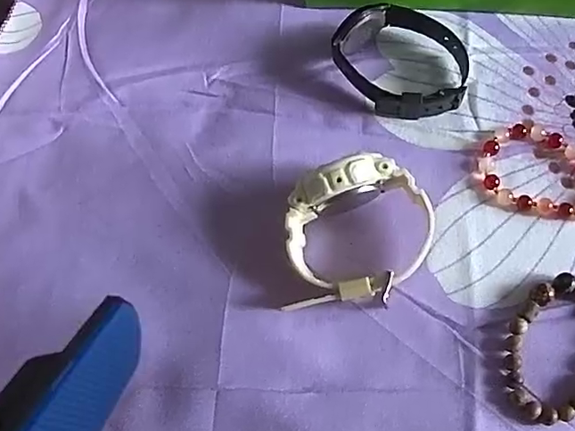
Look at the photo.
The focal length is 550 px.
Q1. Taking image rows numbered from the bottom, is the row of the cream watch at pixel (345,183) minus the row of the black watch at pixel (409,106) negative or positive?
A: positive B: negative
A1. B

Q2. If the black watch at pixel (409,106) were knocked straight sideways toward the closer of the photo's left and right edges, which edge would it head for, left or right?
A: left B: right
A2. B

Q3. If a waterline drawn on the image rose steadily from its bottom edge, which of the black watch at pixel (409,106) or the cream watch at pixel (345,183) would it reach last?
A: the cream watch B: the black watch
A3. B

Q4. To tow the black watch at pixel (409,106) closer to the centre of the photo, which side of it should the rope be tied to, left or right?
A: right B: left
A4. B

